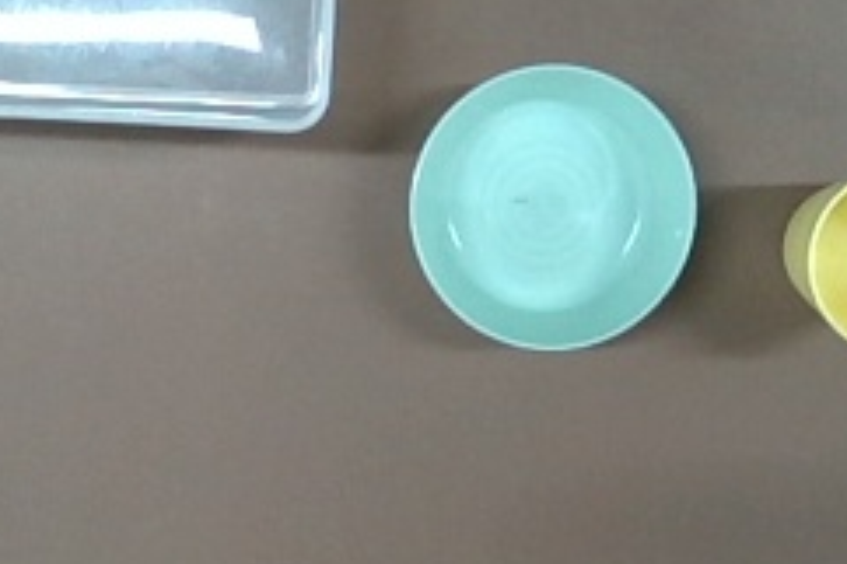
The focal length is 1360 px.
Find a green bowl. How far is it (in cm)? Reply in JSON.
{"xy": [551, 218], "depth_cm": 61.2}
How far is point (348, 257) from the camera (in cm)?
61.7
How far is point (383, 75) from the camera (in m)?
0.607
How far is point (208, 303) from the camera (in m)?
0.622
